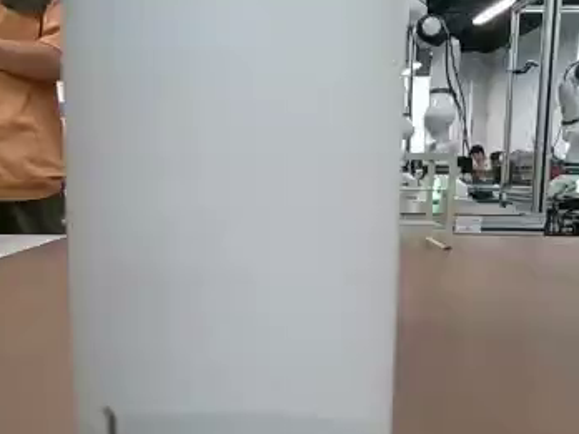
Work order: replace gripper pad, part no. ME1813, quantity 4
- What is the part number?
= ME1813
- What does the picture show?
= A large, plain white object fills the middle of the view above a brown surface, with a person in an orange top on the left and robot arms in a workshop or lab on the right.
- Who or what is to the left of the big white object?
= A person in an orange top is to the left of it.
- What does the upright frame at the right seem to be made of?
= It seems to be made of metal, perhaps aluminium.
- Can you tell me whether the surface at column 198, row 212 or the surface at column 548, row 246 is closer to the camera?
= surface at column 198, row 212
